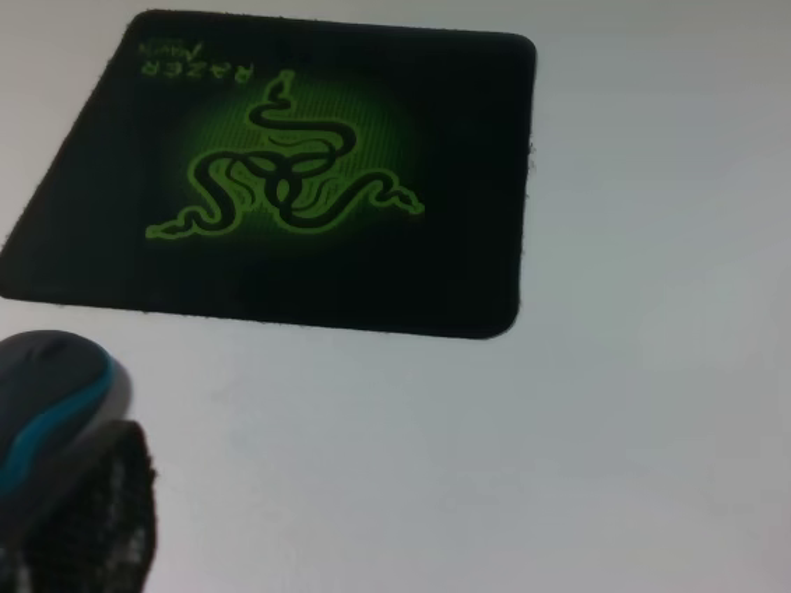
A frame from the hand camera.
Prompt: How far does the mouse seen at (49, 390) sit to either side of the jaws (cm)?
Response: That's 17.1 centimetres left.

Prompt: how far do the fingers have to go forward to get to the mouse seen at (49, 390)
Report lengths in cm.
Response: The mouse seen at (49, 390): 23.0 centimetres.

